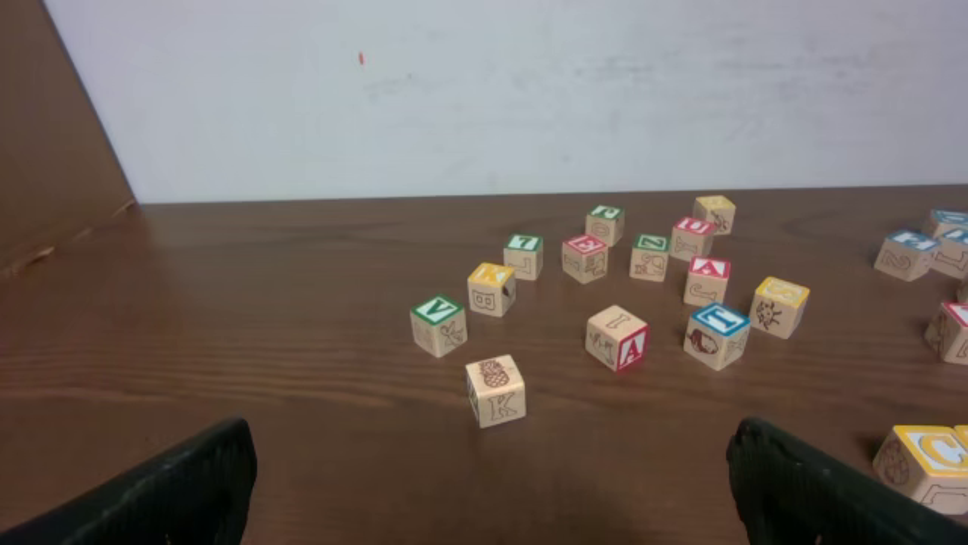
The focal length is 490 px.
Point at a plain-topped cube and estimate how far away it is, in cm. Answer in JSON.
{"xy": [495, 388], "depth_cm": 29.4}
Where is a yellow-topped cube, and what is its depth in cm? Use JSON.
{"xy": [923, 456], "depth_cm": 23.8}
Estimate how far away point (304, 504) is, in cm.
26.8
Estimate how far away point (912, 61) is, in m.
0.51
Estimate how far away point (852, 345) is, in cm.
34.9
